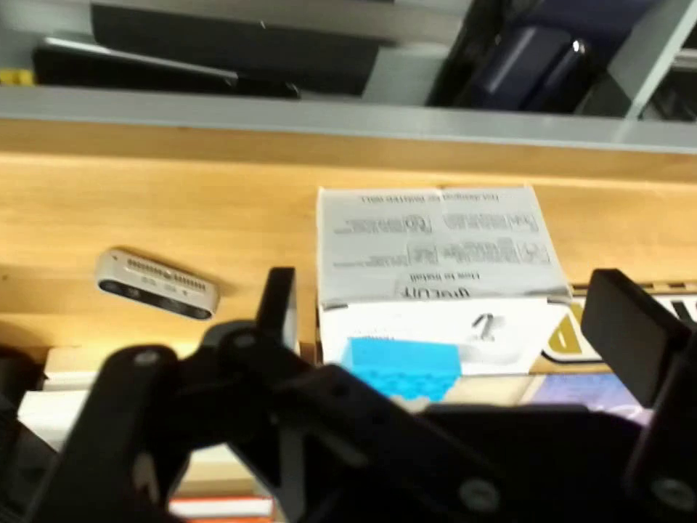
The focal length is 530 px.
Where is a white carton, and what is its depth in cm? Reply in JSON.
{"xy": [441, 273], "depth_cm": 28.4}
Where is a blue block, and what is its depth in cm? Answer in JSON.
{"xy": [409, 369], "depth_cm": 29.5}
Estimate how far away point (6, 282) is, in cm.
38.8
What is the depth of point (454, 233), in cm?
30.7
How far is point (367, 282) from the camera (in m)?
0.280
